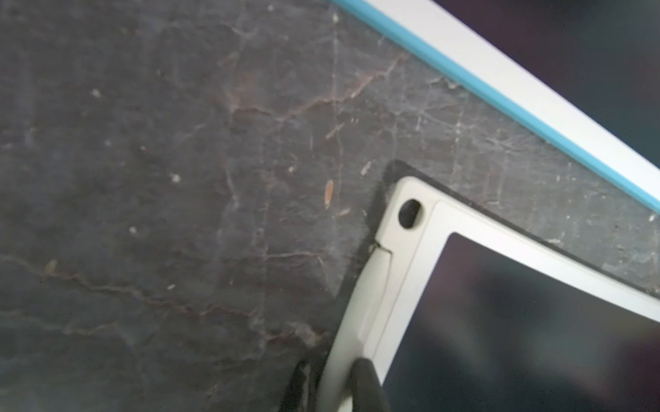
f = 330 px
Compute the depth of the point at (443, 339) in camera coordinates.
10.2 centimeters

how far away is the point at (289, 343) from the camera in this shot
9.0 centimeters

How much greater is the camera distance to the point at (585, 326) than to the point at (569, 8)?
3.2 centimeters

